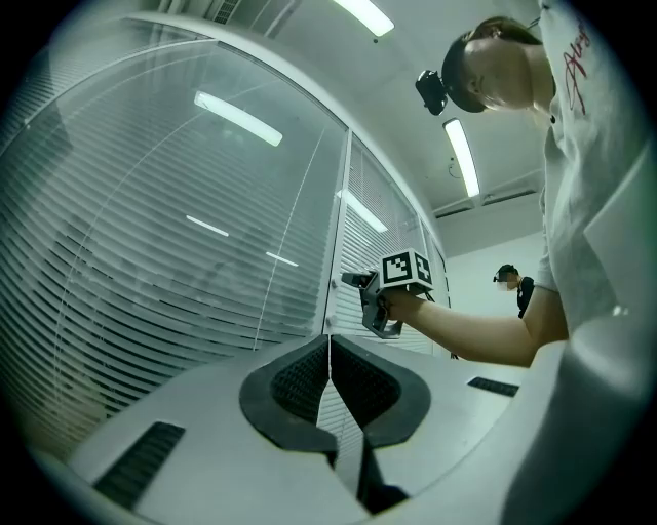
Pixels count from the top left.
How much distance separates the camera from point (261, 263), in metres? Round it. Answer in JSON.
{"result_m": 0.36}
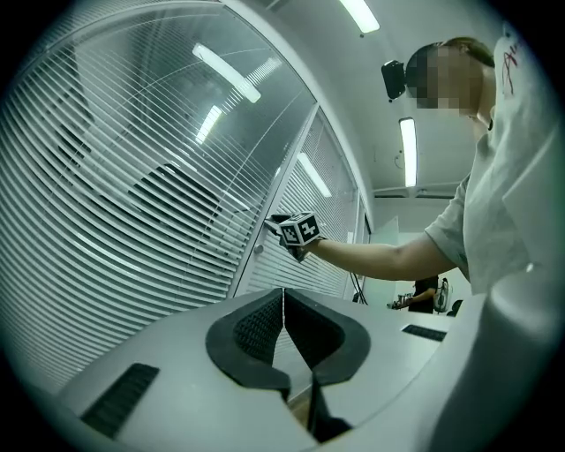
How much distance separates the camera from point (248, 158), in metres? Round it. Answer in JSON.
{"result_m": 0.45}
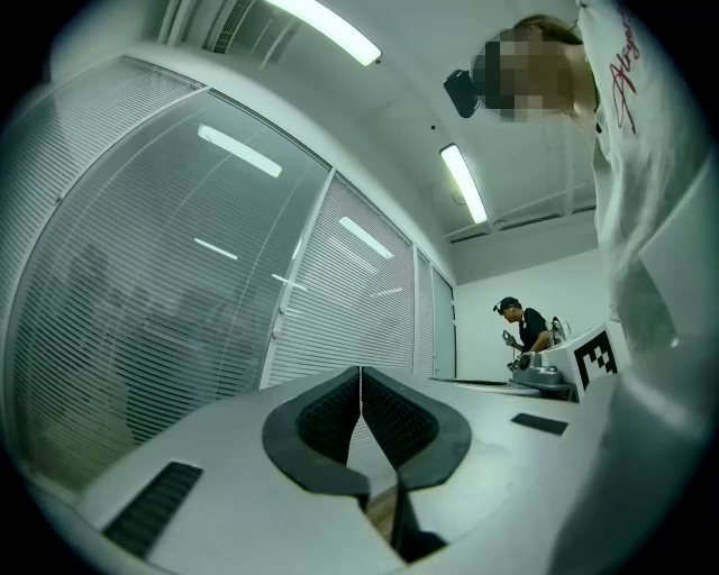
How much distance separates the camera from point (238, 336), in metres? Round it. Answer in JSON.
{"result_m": 0.57}
